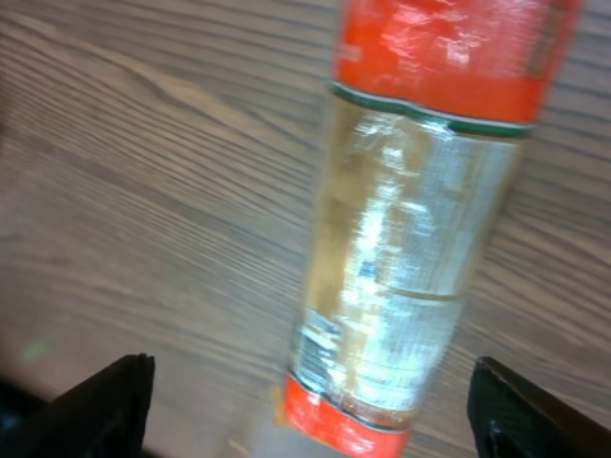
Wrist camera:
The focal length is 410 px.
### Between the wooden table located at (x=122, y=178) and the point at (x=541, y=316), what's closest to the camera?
point at (x=541, y=316)

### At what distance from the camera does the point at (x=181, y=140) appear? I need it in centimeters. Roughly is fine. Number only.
23

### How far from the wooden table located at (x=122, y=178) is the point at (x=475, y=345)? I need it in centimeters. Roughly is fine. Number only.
24

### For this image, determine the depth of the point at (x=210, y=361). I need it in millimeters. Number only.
317

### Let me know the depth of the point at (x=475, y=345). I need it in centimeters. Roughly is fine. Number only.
24

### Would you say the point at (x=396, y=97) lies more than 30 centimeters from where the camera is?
No

